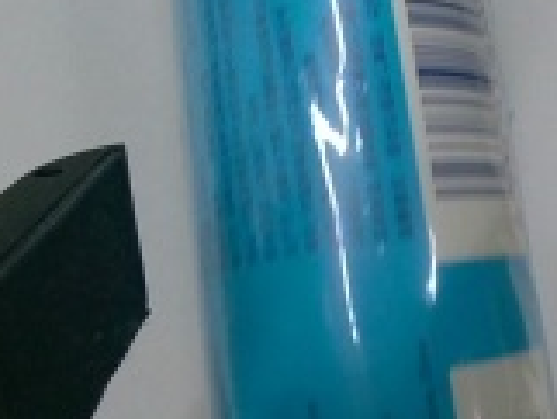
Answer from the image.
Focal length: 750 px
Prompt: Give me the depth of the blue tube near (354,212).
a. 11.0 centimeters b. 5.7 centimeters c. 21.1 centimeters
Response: a

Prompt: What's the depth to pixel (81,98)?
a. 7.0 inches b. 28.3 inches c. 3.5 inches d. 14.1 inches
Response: a

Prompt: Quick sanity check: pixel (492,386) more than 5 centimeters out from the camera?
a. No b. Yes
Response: b

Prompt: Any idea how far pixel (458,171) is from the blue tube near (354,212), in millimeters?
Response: 17 millimeters

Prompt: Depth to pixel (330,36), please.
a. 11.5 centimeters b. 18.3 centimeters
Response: a

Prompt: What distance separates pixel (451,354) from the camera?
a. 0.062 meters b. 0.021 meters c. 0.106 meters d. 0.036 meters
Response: c

